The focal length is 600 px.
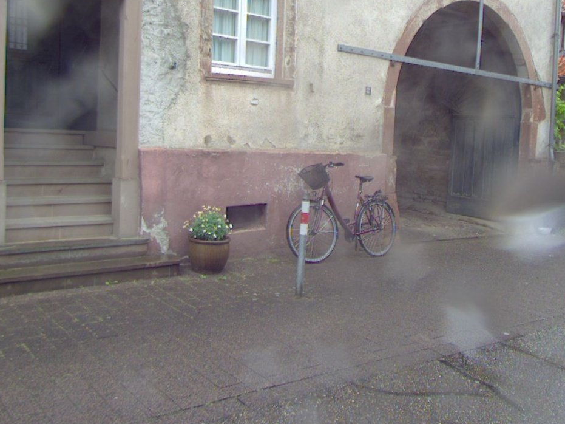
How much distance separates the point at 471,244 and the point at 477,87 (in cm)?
398

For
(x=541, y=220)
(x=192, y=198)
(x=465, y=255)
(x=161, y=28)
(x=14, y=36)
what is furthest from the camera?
(x=541, y=220)

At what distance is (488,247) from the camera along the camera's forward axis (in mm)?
8709

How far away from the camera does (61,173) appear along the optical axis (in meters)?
6.74

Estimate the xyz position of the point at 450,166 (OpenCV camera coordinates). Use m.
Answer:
(3.38, -0.90, 12.08)

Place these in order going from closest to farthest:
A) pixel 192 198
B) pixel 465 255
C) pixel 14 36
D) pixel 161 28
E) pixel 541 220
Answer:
pixel 161 28 < pixel 192 198 < pixel 14 36 < pixel 465 255 < pixel 541 220

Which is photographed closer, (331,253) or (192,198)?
(192,198)

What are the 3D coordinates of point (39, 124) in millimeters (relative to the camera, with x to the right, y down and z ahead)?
(-2939, -1009, 7112)

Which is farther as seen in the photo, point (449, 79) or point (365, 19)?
point (449, 79)

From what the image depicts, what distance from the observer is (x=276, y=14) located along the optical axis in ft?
23.6

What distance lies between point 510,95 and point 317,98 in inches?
202

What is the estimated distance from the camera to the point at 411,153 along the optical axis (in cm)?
1305

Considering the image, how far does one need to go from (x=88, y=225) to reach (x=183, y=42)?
211cm

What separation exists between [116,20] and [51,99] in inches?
77.2

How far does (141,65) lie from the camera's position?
240 inches

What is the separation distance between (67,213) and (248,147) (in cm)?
216

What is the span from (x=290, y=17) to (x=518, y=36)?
201 inches

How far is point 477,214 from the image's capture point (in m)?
11.7

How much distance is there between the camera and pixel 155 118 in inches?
246

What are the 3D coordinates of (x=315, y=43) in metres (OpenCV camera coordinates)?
(0.42, -2.07, 7.50)

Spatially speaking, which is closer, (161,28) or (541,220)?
(161,28)

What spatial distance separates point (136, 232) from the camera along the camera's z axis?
6.23 metres

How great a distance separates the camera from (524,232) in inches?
419
